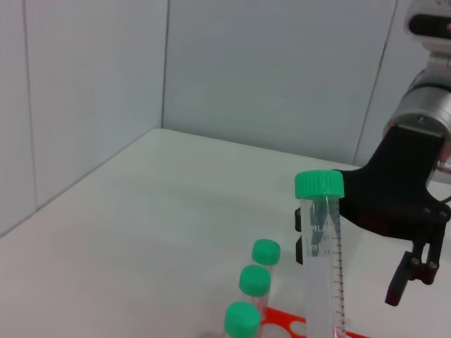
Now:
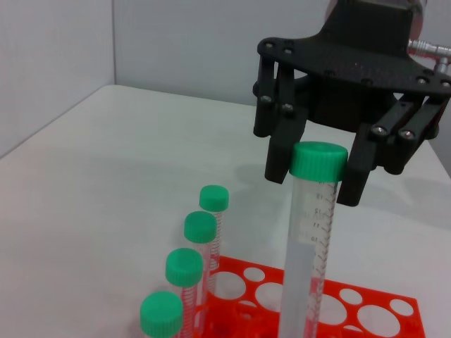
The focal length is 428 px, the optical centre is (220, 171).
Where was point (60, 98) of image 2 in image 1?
[114, 140]
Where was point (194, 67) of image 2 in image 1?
[238, 114]
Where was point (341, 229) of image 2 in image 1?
[382, 285]
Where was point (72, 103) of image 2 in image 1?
[124, 144]
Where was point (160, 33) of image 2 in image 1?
[208, 82]
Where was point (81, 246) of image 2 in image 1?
[132, 285]
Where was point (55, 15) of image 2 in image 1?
[117, 66]
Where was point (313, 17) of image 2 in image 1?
[356, 73]
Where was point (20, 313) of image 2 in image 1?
out of view
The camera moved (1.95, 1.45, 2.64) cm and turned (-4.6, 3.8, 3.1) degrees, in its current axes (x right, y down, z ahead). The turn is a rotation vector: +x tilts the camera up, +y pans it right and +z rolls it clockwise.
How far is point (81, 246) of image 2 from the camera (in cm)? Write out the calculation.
Match in image 1: (132, 285)
Lens distortion: small
Corrected for the turn = (132, 285) rotated by (4.6, -3.8, -3.1) degrees = (109, 256)
Parallax in x = 109 - 81 = 28 px
Pixels from centre = 109 - 220 = -111 px
Depth = (focal length · move right - pixels from centre · move ahead) / parallax = (428 · 1.95 - (-111) · 2.64) / 28 = (834.6 - (-293.04)) / 28 = 1127.64 / 28 = 40.3 cm
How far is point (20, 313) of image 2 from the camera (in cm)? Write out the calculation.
Match in image 1: out of view, so can't triangulate
Depth ≈ 32.9 cm
